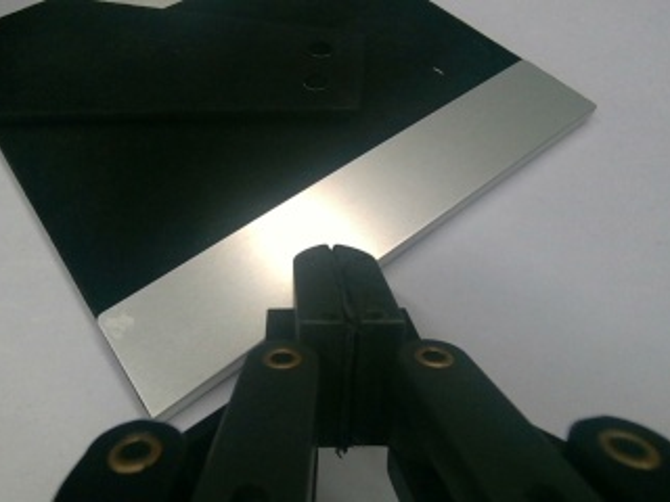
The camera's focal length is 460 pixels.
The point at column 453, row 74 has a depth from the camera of 16.2 cm.
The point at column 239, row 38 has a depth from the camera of 15.9 cm.
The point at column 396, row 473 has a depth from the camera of 7.3 cm.
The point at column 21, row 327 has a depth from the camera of 10.5 cm.
